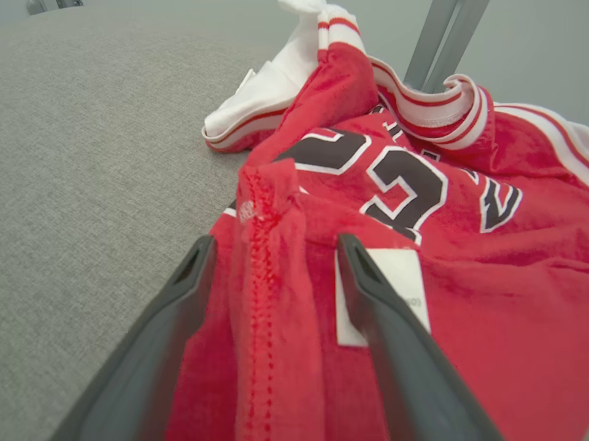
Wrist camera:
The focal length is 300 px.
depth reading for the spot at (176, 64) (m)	0.269
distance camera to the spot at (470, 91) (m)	0.180
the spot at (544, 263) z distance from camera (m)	0.142
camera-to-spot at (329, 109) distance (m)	0.153
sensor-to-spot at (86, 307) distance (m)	0.125
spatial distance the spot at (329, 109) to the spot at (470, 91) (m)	0.089
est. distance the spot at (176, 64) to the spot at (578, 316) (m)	0.323
